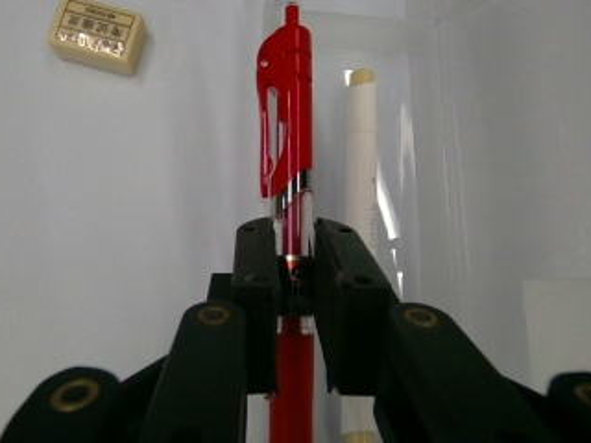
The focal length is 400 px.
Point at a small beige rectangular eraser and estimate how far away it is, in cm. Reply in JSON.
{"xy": [98, 32], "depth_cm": 15.8}
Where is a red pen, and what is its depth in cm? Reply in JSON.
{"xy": [283, 74], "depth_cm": 9.2}
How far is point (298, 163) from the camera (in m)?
0.091
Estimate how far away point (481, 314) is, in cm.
16.2
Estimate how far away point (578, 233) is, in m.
0.172
